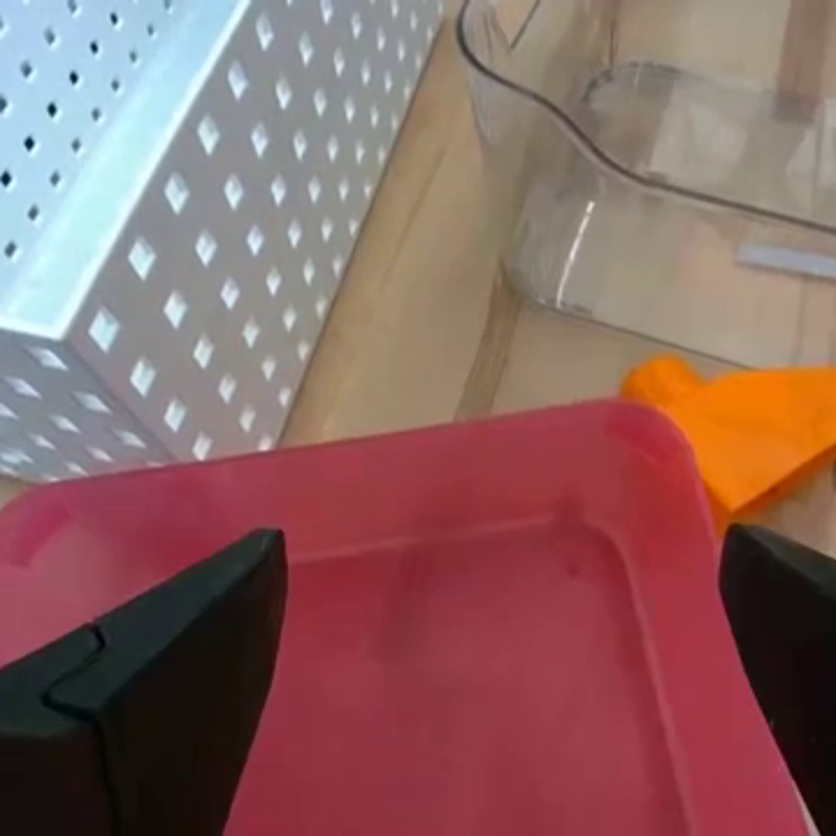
In image terms, the vertical direction the white perforated basket at <33, 193> must move to reach the pink tray at <509, 697> is down.
Horizontally, the gripper falls on this side of the white perforated basket at <33, 193> in the photo: right
Moving the white perforated basket at <33, 193> over to the pink tray at <509, 697> requires a horizontal shift in the frame to the right.
